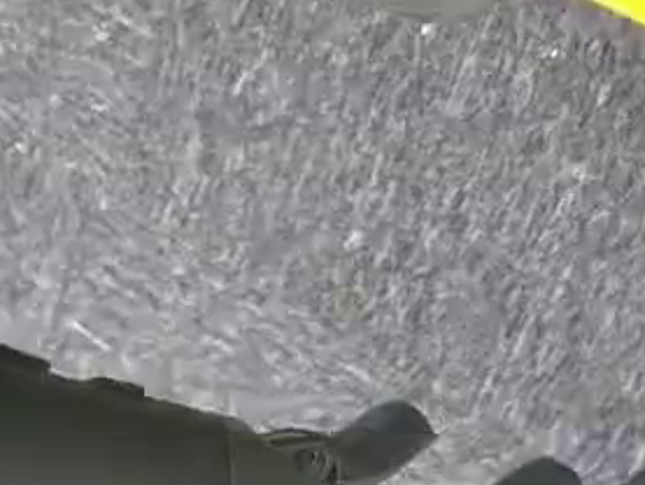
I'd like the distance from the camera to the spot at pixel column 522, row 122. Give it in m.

0.714 metres.

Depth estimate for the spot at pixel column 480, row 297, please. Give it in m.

0.754 metres.

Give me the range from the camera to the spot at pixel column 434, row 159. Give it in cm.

75.8 centimetres.

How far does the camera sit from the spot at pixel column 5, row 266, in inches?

39.9 inches.

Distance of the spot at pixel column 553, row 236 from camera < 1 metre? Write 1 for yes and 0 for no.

1

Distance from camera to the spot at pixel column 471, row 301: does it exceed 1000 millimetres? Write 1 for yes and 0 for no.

0

